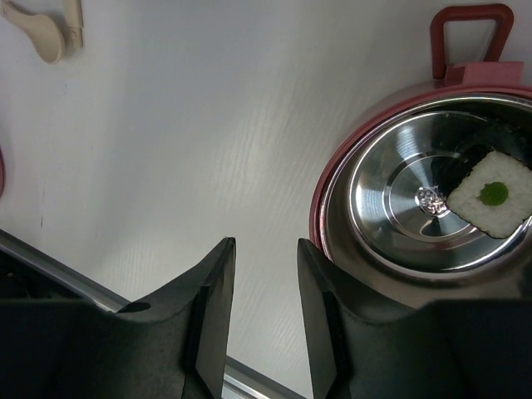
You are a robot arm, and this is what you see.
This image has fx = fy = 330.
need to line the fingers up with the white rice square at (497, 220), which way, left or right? right
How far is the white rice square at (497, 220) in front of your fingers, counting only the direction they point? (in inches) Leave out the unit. 1.1
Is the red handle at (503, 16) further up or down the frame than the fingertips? up
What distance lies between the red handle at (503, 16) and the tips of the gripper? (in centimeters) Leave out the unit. 17.3
